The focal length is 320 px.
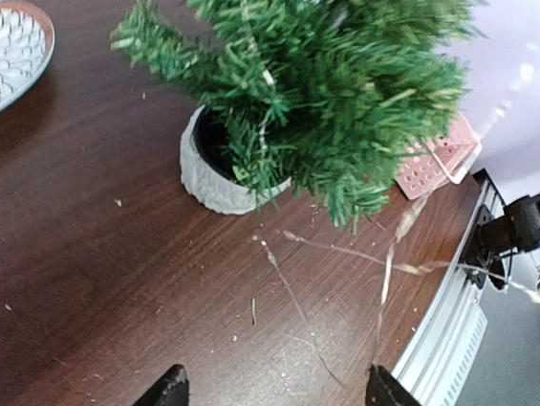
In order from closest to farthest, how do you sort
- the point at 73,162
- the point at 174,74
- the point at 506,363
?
the point at 174,74 → the point at 73,162 → the point at 506,363

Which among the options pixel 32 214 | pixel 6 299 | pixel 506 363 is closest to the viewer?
pixel 6 299

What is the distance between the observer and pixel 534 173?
542 mm

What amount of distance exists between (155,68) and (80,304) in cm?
18.6

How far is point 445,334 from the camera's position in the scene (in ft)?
1.213

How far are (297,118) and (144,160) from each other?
195mm

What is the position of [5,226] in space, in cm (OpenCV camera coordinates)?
(-22.5, 1.7, 21.0)

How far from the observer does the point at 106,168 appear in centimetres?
27.5

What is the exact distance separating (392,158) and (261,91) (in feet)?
0.215

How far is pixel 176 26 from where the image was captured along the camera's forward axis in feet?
1.305

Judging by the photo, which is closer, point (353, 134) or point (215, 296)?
point (353, 134)

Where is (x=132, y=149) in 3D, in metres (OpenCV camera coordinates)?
(-0.135, -0.053, 0.294)

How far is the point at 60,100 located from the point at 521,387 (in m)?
0.828

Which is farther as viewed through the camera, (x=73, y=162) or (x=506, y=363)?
(x=506, y=363)

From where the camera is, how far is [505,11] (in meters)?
0.438

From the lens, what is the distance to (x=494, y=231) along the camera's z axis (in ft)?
1.494

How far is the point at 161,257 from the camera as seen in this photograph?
26.4 cm

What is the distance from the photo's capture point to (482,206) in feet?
1.802

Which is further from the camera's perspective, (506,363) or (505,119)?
(505,119)

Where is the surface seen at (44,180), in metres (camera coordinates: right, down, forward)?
(-0.203, -0.022, 0.242)

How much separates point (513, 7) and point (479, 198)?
40.4 cm

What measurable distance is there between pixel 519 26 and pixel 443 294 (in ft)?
1.749

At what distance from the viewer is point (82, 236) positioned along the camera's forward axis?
0.240 metres
